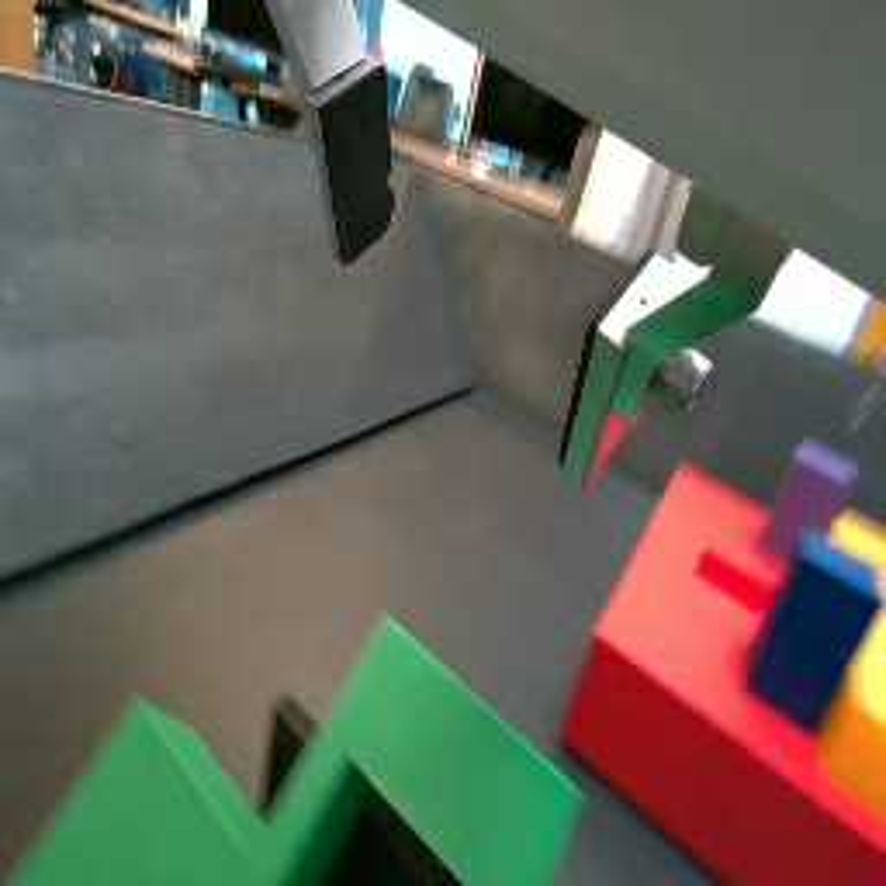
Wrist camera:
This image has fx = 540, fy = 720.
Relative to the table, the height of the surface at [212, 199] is 4 inches.
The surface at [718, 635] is 2 inches above the table.
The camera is 8 inches above the table.
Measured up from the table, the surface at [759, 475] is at 2 inches.
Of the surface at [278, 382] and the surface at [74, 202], the surface at [278, 382] is lower.
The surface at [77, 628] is 0 inches above the table.
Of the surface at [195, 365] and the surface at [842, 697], the surface at [842, 697] is higher.
